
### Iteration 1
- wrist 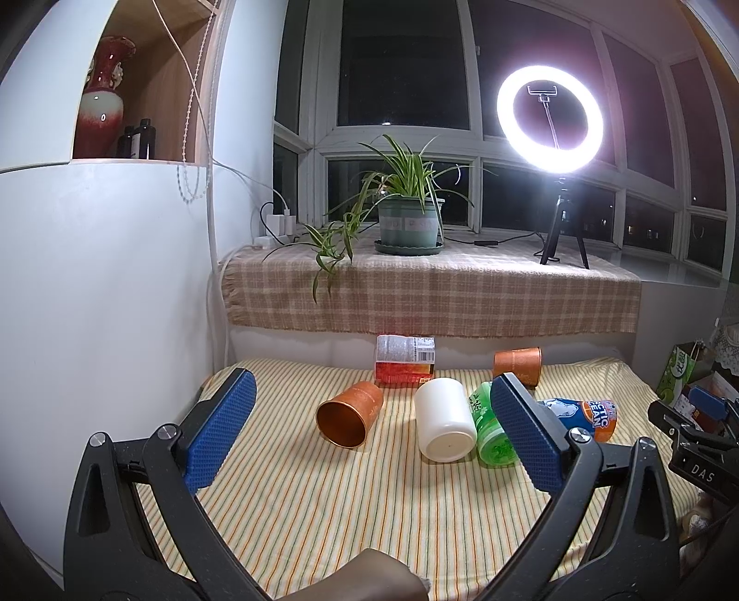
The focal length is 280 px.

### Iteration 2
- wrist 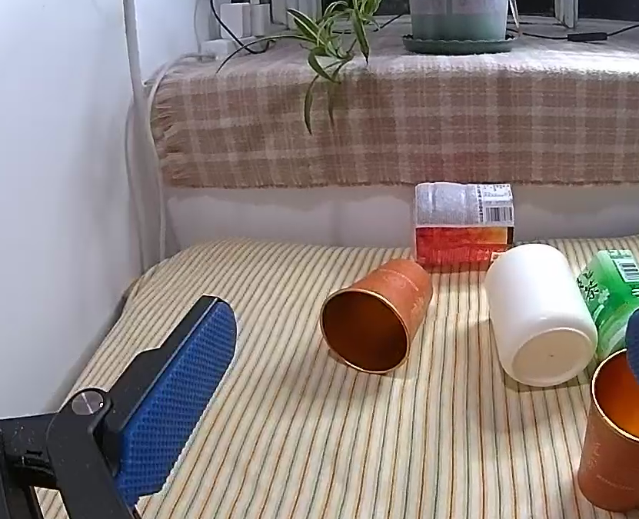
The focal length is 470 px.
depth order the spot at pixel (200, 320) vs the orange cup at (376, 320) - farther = The orange cup at (376, 320).
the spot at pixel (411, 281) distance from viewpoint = 37 centimeters.
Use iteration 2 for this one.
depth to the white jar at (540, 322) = 28 centimeters.
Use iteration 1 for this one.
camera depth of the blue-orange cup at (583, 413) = 27 centimeters.
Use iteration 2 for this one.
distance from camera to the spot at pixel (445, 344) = 37 centimeters.
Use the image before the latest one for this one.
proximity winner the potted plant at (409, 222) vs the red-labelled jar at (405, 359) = The red-labelled jar.
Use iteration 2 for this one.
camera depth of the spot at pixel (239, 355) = 39 centimeters.
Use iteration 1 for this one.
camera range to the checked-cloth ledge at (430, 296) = 49 centimeters.
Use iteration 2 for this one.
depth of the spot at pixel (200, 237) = 60 centimeters.
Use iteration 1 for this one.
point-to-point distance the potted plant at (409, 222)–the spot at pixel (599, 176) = 126 centimeters.
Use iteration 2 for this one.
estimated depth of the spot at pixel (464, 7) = 48 centimeters.
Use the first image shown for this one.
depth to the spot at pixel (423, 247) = 57 centimeters.
